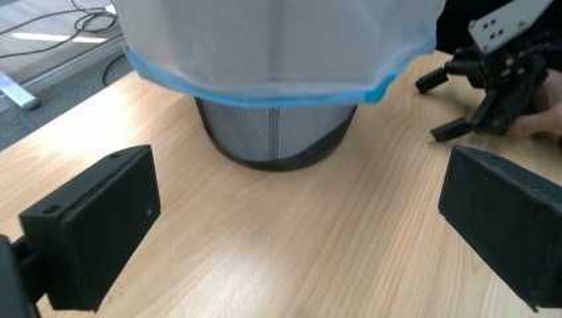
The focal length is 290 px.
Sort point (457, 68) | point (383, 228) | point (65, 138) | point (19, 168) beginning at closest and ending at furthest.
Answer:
point (383, 228), point (19, 168), point (65, 138), point (457, 68)

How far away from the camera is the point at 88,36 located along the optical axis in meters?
1.65

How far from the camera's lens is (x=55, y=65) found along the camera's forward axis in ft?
4.83

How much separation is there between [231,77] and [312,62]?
0.06 m

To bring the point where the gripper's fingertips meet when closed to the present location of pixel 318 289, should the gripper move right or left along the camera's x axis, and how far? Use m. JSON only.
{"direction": "right", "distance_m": 0.024}

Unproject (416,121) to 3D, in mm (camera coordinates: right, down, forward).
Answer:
(187, -51, 390)

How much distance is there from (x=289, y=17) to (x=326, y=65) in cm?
4.2

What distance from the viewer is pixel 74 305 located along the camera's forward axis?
6.1 centimetres

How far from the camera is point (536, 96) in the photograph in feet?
1.10

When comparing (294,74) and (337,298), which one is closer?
(294,74)

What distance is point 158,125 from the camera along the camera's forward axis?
0.37m

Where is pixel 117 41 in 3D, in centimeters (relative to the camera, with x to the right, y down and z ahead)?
(-92.5, -66.5, 162.2)

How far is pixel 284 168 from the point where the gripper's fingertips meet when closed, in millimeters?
215

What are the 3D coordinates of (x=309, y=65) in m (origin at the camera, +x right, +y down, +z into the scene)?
(0.020, -0.062, 0.193)

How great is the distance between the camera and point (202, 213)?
294 mm

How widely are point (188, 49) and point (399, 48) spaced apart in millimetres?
158

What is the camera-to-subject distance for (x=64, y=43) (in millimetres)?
1604

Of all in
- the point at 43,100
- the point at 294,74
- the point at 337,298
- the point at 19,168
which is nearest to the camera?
the point at 294,74

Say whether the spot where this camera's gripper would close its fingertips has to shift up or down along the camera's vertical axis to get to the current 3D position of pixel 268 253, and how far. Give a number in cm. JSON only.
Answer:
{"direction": "down", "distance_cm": 8.3}

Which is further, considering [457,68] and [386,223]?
[457,68]

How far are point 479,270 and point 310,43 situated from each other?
0.849 ft

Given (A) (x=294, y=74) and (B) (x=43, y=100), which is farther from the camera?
(B) (x=43, y=100)

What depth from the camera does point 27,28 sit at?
1686 mm

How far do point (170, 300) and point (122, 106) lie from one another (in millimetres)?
270

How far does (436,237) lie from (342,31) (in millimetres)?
226

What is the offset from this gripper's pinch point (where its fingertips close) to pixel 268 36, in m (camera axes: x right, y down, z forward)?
(-0.018, -0.082, 0.064)

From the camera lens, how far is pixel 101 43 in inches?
63.44
